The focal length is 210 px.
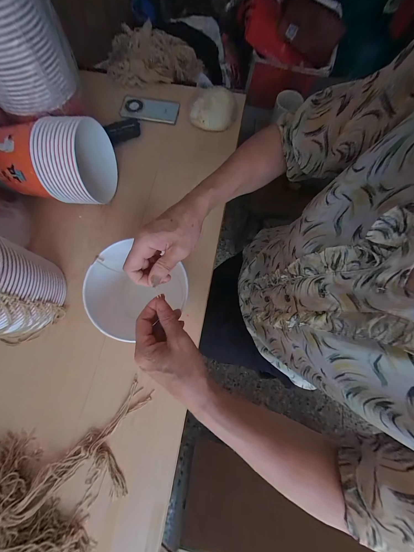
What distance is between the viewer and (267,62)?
2.745 feet

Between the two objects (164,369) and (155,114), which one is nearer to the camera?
(164,369)

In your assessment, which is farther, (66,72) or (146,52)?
(146,52)

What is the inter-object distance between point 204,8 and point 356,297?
49.35 inches

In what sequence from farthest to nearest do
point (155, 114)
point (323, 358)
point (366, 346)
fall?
point (155, 114)
point (323, 358)
point (366, 346)

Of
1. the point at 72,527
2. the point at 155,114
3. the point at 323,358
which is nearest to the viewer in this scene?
the point at 323,358

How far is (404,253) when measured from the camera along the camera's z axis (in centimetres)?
19.6

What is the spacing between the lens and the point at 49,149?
0.359 metres

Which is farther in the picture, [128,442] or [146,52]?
[146,52]

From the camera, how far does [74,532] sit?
0.346m

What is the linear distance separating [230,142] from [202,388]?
2.147ft

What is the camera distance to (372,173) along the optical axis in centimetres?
22.8

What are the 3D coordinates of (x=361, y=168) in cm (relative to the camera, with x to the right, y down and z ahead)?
(16.5, -11.8, 23.2)

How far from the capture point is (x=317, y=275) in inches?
10.78

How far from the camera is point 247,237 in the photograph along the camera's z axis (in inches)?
41.56

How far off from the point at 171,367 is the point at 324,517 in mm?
238

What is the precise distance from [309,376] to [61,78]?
2.195 feet

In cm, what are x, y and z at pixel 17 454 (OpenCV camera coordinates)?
(-33.9, 31.5, 36.5)

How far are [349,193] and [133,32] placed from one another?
72.3cm

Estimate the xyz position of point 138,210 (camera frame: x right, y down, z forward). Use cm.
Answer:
(-17.8, -16.9, 52.0)

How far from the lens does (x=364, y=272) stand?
0.756 ft

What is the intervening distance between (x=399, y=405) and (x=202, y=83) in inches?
31.74

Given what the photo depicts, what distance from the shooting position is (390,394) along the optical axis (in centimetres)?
21.3
